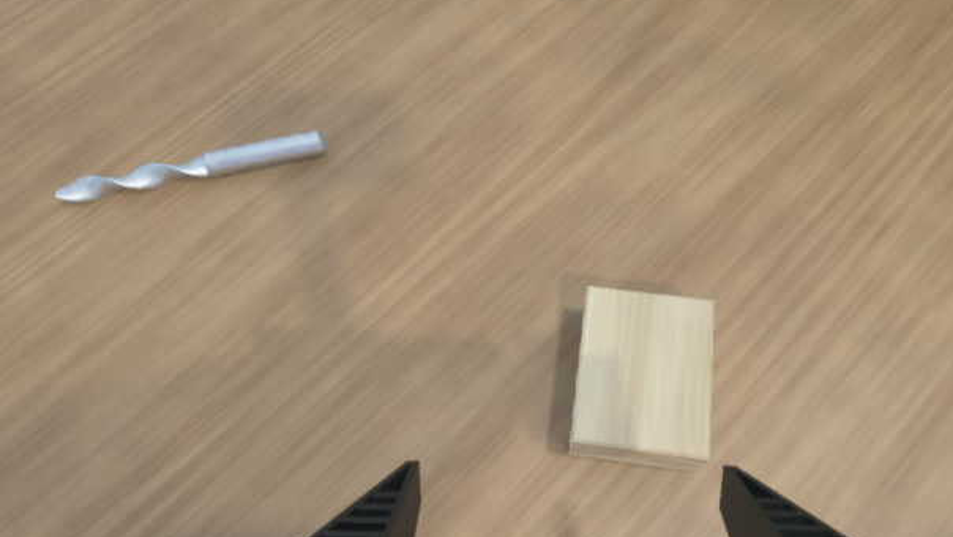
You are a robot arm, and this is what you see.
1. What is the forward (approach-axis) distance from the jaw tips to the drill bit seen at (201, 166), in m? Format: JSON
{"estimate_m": 0.163}
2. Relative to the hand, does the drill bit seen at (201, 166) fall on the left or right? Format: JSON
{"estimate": "left"}
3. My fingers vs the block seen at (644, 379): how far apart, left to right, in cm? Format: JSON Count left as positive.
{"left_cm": -3.0}
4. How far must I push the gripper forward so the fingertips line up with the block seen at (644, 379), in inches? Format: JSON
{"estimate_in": 3.2}
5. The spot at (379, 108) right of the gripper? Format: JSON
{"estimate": false}
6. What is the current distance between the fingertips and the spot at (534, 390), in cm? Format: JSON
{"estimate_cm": 11.0}
